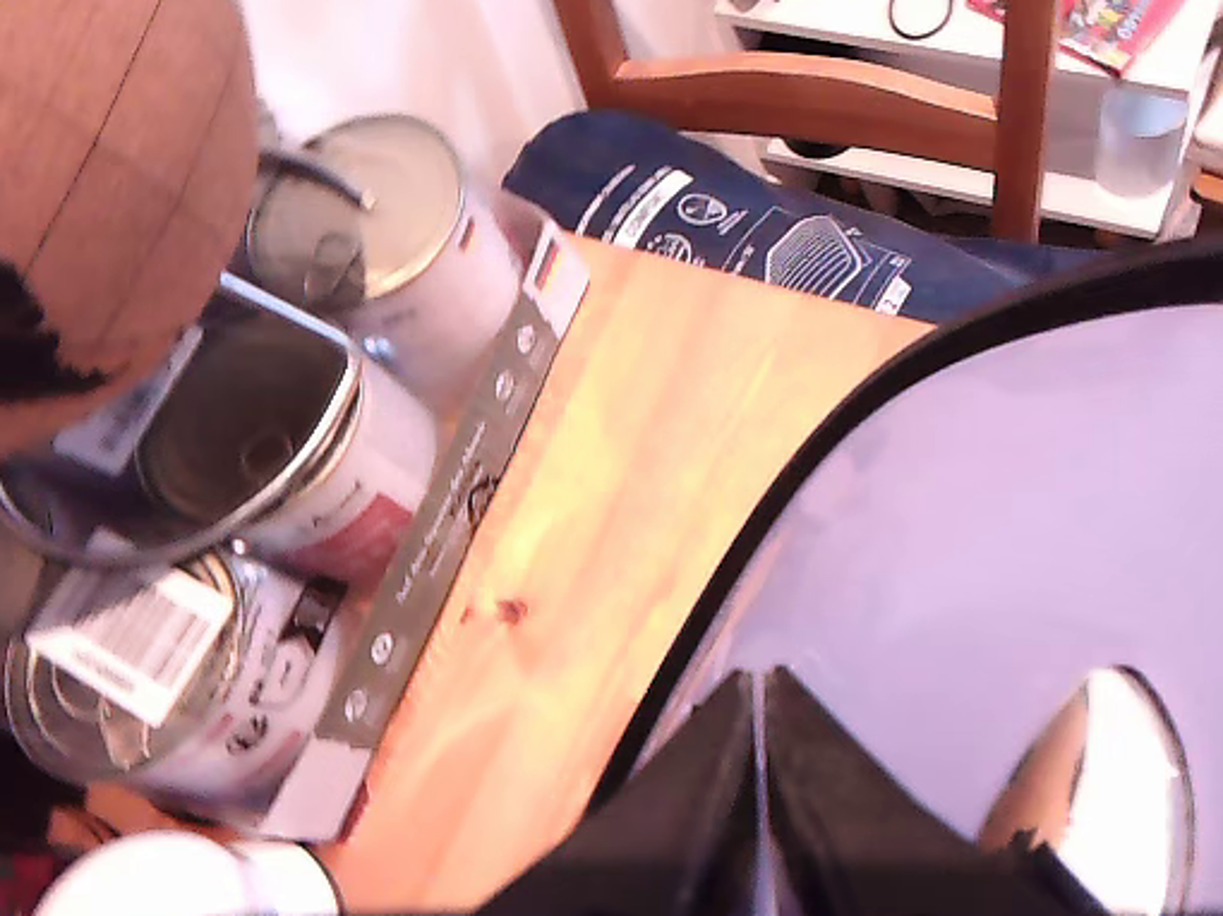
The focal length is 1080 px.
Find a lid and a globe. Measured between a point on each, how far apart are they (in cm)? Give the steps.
Lid: pixel (329, 250), depth ≈ 45.5 cm
Globe: pixel (99, 111), depth ≈ 26.0 cm
Difference in the image plane ≈ 1.4 cm
Depth difference = 45.5 − 26.0 = 19.5 cm
Straight-line distance = √(difference in the image plane² + depth difference²) = √(1.4² + 19.5²) = 19.6 cm
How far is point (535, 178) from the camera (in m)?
0.70
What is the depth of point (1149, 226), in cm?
110.5
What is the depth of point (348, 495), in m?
0.43
